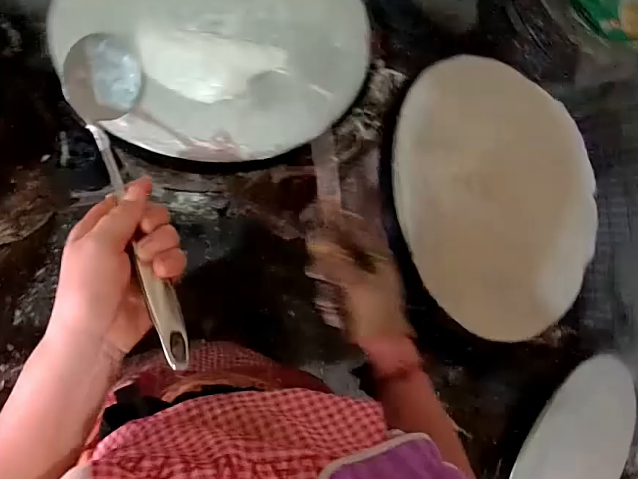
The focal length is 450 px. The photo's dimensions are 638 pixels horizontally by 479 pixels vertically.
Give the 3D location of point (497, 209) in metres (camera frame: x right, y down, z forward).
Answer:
(0.241, -0.045, 0.568)

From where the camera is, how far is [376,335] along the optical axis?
0.436 meters

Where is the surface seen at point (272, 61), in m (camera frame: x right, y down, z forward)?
(-0.041, -0.202, 0.487)

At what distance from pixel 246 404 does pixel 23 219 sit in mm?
634

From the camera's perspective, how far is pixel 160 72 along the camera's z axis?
1.477ft

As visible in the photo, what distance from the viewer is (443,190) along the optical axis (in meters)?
0.551

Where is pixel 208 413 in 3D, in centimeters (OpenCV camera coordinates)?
(-8.5, 14.0, 33.6)

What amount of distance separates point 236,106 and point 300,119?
0.072 m

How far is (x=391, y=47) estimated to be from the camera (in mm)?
1410

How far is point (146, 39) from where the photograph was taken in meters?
0.445

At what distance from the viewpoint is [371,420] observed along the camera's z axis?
1.105ft

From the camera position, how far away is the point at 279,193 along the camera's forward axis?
39.12 inches

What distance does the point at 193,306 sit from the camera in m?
1.179

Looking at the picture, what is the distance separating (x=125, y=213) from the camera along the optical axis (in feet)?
0.935
